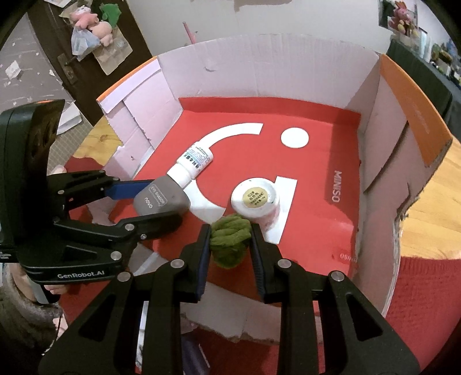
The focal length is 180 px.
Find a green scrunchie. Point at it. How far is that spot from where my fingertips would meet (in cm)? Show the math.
Where the fingertips would meet: pixel (230, 233), depth ≈ 12.9 cm
Green scrunchie: pixel (231, 232), depth ≈ 10.6 cm
Ahead = object depth − fingertip depth = 10.6 − 12.9 = -2.3 cm
Right of the fingertips ≈ 0.1 cm
Down from the fingertips ≈ -0.7 cm
Distance = √(ahead² + right² + down²) = √((-2.3)² + 0.1² + (-0.7)²) = 2.4 cm
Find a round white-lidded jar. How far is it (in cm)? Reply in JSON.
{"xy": [255, 198], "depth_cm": 13.0}
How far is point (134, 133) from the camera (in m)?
0.207
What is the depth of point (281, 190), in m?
0.160
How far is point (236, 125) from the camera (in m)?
0.223
